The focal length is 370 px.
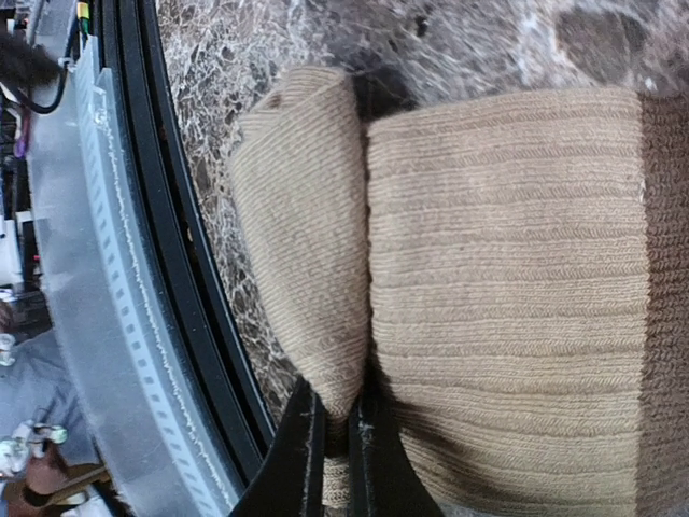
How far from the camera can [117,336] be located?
8.51 inches

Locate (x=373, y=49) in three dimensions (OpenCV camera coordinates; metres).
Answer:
(0.009, -0.049, 0.076)

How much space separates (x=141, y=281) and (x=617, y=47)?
195 mm

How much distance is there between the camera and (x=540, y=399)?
0.052m

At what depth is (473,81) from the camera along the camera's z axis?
0.211ft

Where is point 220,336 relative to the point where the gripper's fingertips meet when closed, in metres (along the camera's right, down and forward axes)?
(-0.046, 0.000, 0.057)

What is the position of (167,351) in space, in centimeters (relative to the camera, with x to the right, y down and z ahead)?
(-8.1, 4.5, 16.4)

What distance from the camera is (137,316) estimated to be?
0.181 m

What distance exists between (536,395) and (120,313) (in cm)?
22.4

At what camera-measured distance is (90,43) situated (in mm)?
188

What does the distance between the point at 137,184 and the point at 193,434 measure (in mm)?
127

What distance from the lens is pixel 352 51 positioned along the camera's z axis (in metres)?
0.079

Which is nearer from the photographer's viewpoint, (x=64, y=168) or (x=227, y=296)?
(x=227, y=296)

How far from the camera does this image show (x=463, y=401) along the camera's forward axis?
0.062 meters

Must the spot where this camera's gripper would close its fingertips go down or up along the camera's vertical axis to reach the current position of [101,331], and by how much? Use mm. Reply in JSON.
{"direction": "down", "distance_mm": 26}

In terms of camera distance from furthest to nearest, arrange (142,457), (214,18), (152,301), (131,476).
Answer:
(131,476)
(142,457)
(152,301)
(214,18)

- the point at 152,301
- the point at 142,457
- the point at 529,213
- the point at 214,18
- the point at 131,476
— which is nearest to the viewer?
the point at 529,213

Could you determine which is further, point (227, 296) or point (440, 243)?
point (227, 296)

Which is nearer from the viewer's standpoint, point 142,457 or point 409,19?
point 409,19

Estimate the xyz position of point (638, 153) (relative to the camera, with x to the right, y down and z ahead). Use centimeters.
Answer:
(4.7, -1.6, 4.2)

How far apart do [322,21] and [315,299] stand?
0.071 m

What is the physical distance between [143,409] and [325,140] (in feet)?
0.754

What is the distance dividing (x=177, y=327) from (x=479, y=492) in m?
0.143

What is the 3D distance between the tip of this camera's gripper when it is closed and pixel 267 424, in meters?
0.063

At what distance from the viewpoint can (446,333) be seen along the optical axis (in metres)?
0.064

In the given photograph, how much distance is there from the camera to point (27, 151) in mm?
463

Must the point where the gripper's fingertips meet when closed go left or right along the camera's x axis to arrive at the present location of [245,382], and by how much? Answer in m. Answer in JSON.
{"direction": "left", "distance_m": 0.034}
